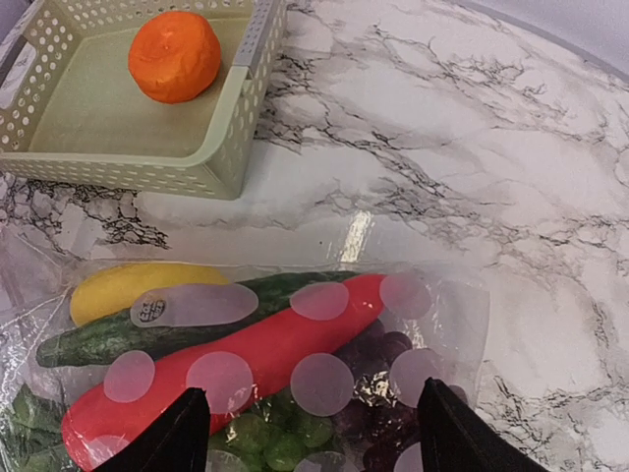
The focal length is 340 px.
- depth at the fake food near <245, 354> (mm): 128
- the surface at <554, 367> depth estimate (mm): 190
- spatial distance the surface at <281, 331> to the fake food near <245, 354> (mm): 18
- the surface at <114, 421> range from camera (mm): 109
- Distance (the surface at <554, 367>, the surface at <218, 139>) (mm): 271
